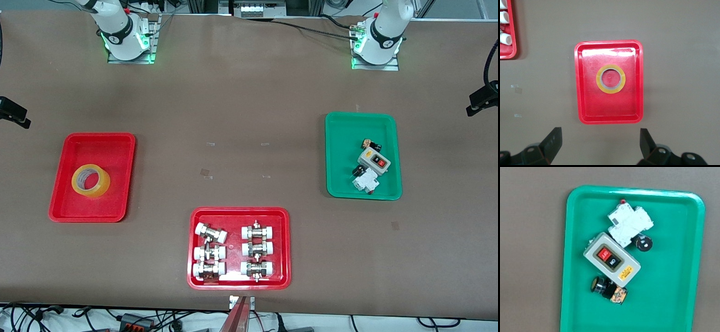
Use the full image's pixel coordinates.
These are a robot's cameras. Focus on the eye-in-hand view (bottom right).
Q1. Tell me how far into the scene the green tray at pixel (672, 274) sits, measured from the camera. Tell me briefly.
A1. About 63.8 cm.

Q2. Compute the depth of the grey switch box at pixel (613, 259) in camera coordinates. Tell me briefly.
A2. Estimated at 56.6 cm.

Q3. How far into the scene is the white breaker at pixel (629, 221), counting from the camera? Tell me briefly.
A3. About 57.3 cm from the camera.

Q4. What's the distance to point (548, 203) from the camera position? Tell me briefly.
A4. Close to 58.2 cm.

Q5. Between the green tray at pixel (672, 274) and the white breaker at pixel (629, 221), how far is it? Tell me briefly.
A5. About 15.2 cm apart.

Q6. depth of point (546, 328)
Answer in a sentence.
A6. I'd say 62.8 cm.

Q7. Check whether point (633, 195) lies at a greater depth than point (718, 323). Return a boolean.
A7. False

